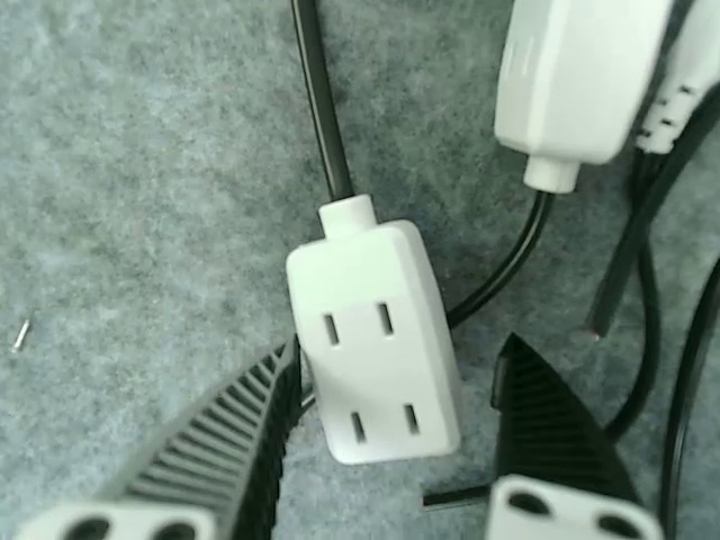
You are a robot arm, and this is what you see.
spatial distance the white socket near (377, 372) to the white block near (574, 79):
60 mm
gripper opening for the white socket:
28 mm
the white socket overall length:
50 mm
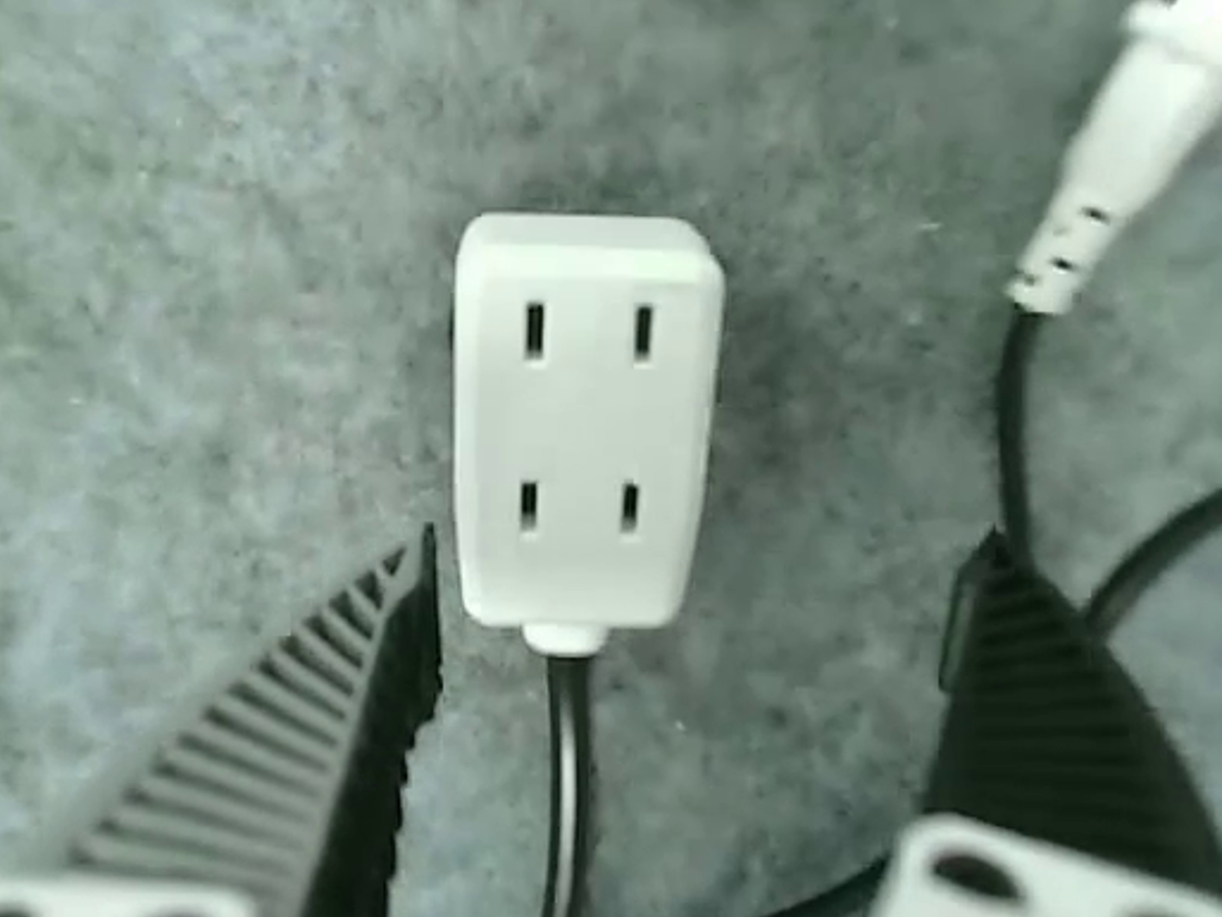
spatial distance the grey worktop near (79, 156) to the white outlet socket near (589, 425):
67 mm
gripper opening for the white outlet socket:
26 mm
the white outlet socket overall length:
48 mm
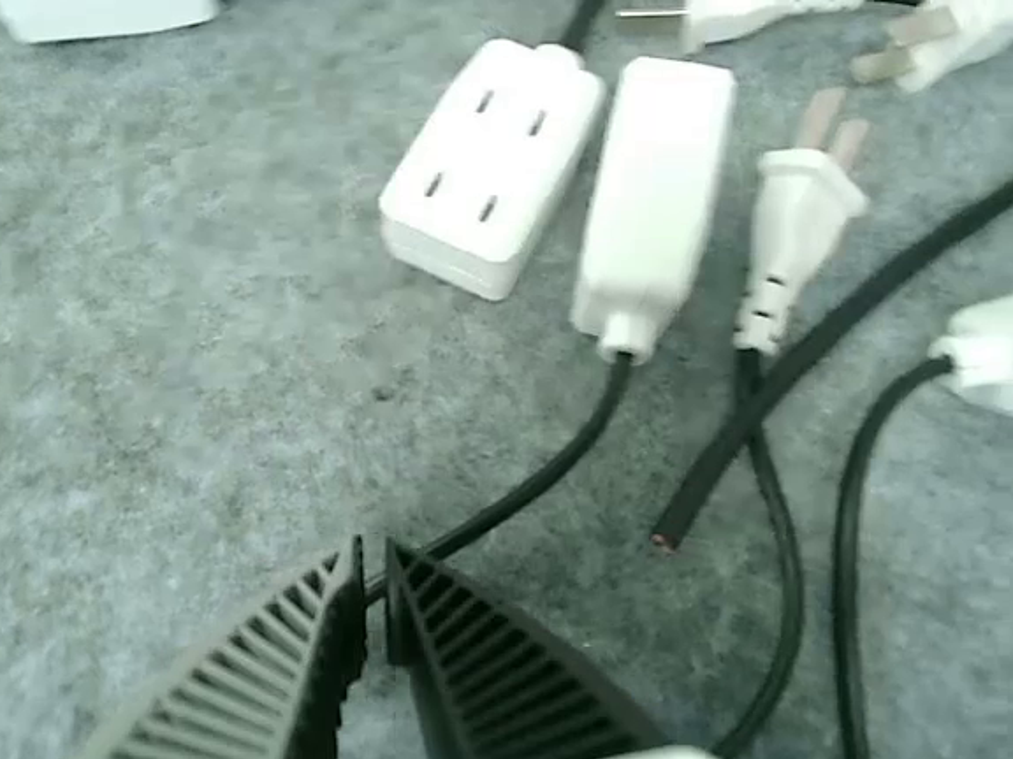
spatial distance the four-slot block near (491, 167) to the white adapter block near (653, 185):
29 mm
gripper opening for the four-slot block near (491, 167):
28 mm
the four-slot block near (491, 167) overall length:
49 mm
